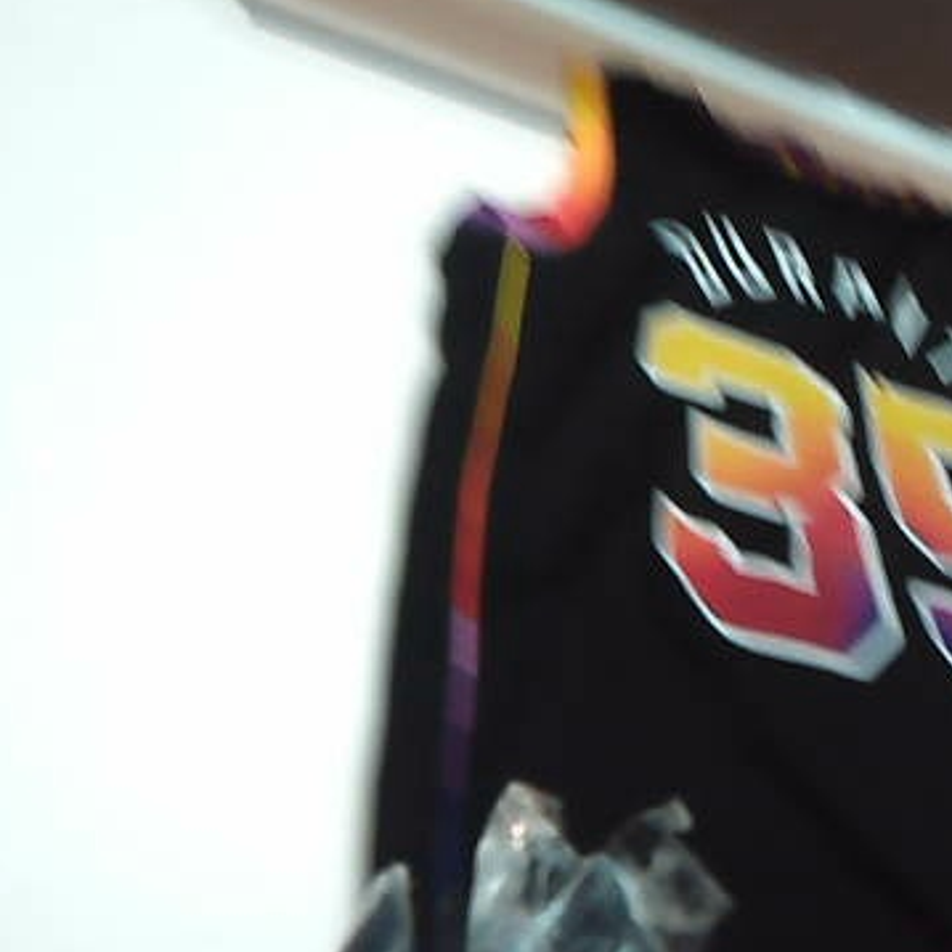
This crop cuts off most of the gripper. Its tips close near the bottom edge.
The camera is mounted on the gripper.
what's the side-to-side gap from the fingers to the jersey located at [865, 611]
right 123 mm

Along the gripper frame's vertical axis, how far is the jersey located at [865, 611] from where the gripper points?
down 182 mm

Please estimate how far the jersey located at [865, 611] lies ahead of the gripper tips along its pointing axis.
~290 mm

